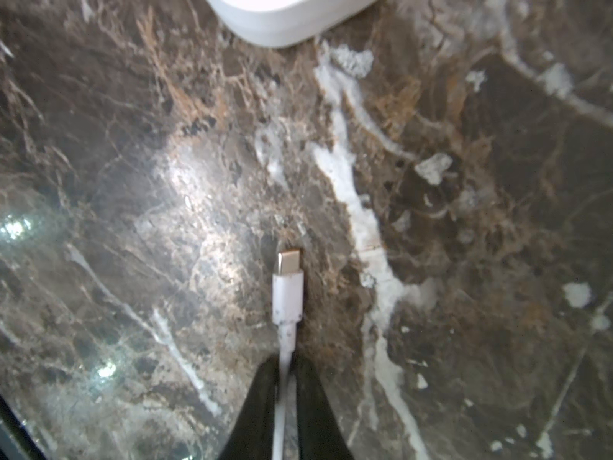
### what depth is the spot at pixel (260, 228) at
0.087 metres.

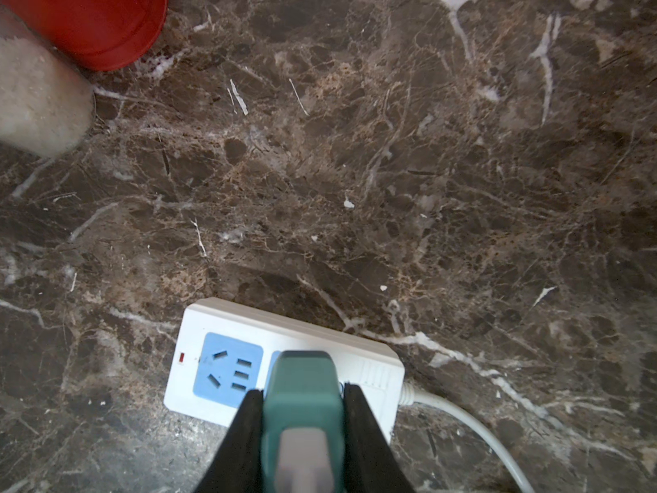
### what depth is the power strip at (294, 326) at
0.162 metres.

